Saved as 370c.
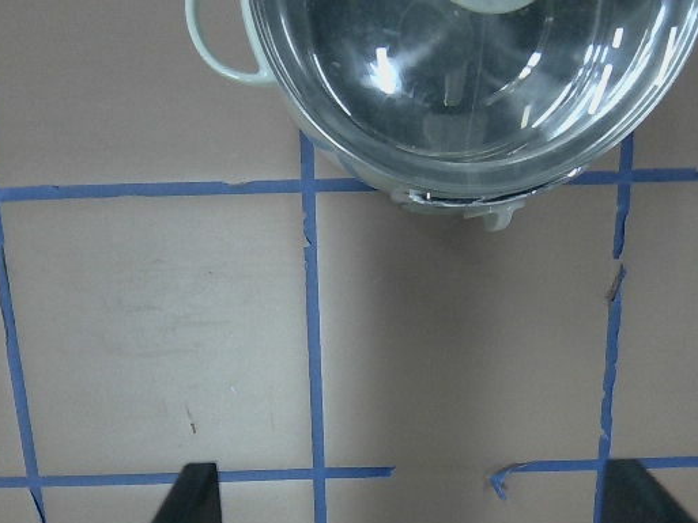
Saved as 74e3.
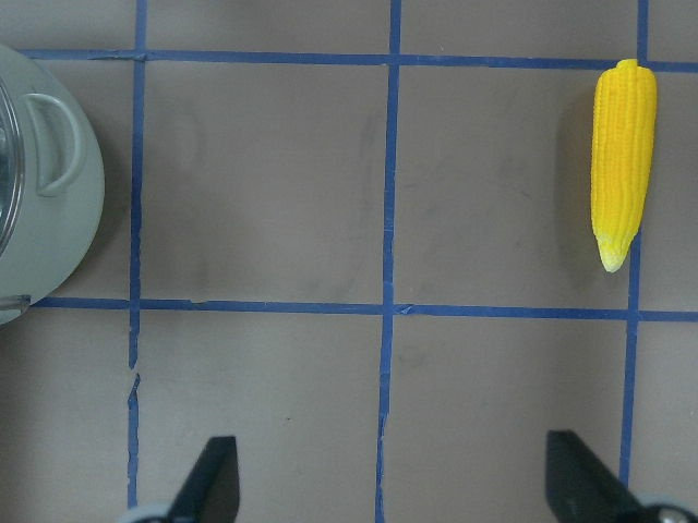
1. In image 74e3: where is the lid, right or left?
left
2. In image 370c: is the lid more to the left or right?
right
